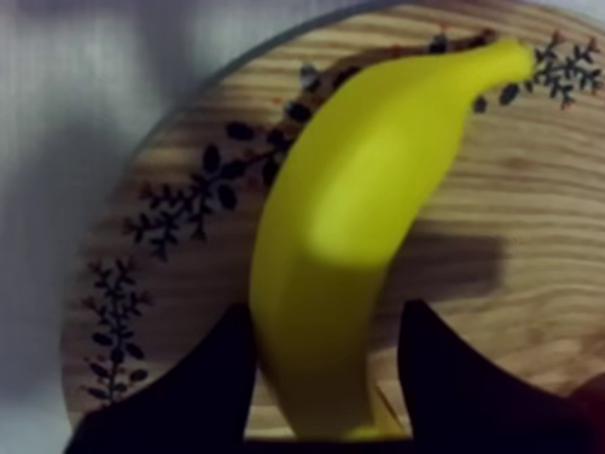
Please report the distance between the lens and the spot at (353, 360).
117 mm.
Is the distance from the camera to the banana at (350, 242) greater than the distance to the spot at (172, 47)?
No.
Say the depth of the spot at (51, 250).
150 mm.
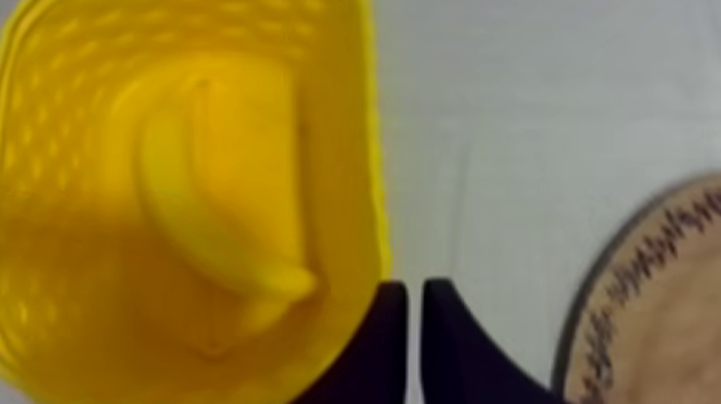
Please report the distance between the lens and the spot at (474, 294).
359 mm.
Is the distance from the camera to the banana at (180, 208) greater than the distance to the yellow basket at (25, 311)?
Yes.
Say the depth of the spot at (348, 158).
292 mm.
